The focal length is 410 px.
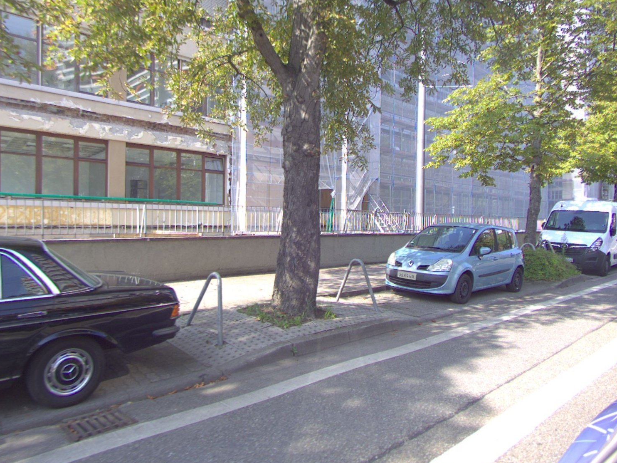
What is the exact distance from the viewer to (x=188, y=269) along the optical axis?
30.8 ft

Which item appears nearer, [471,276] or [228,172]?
[471,276]

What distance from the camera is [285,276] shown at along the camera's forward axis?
6096mm

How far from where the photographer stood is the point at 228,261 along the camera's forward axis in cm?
1012

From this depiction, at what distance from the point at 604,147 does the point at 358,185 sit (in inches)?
429

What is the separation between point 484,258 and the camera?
9006 mm

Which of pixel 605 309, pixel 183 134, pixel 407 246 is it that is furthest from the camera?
pixel 183 134

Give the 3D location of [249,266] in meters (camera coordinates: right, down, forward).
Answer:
(-1.53, 0.86, 10.57)

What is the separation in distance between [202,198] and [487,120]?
12.8 m

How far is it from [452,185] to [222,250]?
86.8 feet

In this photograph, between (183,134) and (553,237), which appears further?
(183,134)

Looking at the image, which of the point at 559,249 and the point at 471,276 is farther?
the point at 559,249

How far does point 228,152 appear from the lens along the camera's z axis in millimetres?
20528

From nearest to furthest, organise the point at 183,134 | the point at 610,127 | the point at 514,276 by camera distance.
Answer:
1. the point at 514,276
2. the point at 183,134
3. the point at 610,127

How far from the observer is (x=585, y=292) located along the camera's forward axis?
403 inches

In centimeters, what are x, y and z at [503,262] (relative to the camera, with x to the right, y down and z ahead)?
(431, 66, 966)

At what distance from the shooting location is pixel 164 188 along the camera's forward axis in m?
24.9

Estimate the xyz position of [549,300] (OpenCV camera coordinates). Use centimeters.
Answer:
(493, 137, 908)

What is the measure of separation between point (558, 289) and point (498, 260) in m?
2.75

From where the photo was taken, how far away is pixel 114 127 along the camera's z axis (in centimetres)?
1663

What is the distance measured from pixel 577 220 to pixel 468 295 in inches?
402

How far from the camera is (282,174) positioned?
76.5 feet

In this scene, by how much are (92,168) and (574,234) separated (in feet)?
73.3
